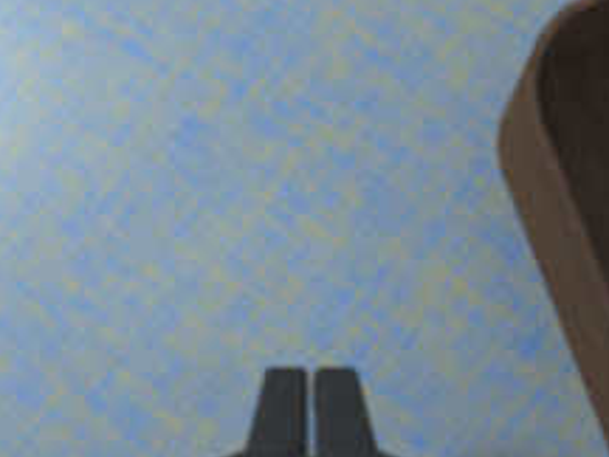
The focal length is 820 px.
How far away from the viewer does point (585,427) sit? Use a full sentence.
The camera is separated from point (585,427) by 7.3 in.
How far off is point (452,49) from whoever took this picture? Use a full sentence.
Along the camera's viewing axis, point (452,49) is 7.9 in out.
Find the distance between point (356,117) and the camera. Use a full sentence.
The range from the camera to point (356,117) is 7.9 in.
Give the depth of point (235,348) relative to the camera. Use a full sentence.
The camera sees point (235,348) at a depth of 7.7 in.
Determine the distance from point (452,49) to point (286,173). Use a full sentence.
Point (452,49) and point (286,173) are 2.0 in apart.
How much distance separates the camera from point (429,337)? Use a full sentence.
Point (429,337) sits 7.5 in from the camera.
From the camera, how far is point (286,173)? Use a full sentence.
Measured from the camera, point (286,173) is 7.9 in away.
